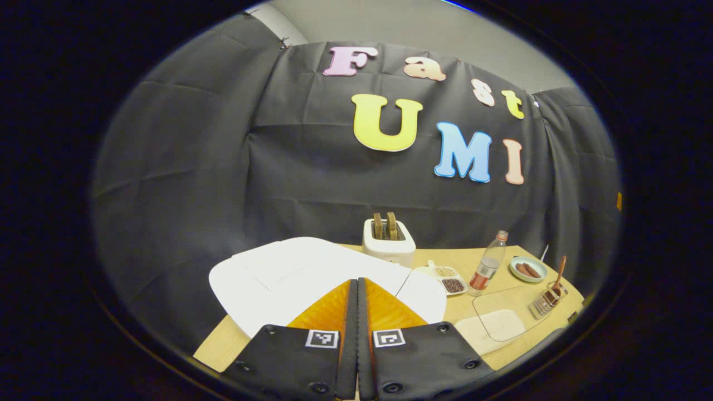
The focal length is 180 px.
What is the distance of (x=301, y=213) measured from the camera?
0.88m

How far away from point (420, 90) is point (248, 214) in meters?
1.25

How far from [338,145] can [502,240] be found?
0.80 m

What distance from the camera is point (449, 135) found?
0.79m

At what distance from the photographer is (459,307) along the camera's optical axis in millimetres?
344

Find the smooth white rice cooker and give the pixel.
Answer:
(289, 273)

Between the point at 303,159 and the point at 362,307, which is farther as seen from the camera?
the point at 303,159

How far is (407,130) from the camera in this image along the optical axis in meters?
0.80

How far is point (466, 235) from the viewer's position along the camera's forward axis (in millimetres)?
886

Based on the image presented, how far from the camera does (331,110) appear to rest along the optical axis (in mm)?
803

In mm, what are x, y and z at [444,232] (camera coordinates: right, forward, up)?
(490, 886, -189)

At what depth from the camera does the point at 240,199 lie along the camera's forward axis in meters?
0.84

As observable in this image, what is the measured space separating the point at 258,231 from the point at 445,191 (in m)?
1.05

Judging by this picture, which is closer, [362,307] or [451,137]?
[362,307]

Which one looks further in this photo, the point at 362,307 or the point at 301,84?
the point at 301,84

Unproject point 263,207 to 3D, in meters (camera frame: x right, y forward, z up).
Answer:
(-0.504, 0.875, -0.031)

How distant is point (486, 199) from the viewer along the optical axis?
83.9 centimetres

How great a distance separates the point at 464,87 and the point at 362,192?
3.284ft
